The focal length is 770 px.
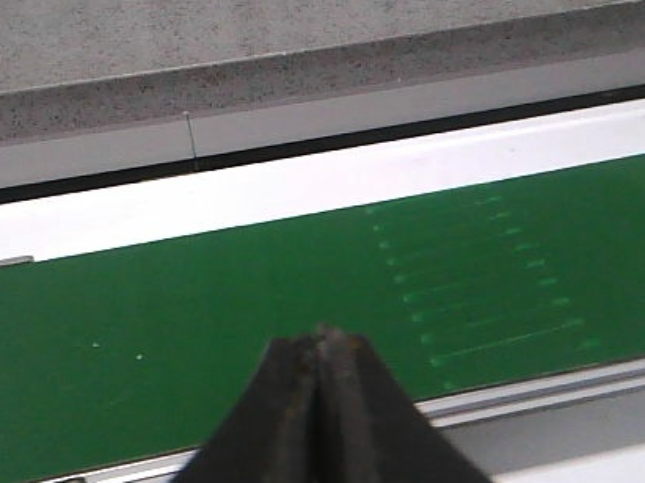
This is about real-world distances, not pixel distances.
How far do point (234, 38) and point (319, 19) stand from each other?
71mm

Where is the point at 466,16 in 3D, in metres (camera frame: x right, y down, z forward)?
(0.113, -0.176, 0.599)

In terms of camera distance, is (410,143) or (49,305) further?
(410,143)

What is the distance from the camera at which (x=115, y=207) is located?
595 millimetres

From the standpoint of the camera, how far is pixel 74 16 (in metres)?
0.645

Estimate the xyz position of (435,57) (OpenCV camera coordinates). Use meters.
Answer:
(0.089, -0.145, 0.601)

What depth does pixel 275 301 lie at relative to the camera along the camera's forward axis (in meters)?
0.409

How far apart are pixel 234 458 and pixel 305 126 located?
559 mm

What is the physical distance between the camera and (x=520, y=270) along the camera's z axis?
0.414 meters

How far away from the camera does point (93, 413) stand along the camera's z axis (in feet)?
1.180

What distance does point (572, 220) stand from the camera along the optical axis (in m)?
0.444

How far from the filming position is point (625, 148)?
2.011 ft

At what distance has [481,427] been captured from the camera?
42.2 cm

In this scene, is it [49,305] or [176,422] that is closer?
[176,422]

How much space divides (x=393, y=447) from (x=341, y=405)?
14mm

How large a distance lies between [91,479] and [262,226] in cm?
17.6

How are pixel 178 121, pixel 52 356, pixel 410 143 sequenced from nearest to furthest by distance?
1. pixel 52 356
2. pixel 178 121
3. pixel 410 143

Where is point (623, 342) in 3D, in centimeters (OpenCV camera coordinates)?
(14.3, 4.8, 37.1)

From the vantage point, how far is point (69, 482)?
0.334 meters

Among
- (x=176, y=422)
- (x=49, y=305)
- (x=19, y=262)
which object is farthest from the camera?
(x=19, y=262)

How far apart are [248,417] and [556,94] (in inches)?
24.77

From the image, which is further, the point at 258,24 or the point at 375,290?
the point at 258,24

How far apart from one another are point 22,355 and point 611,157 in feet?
1.478
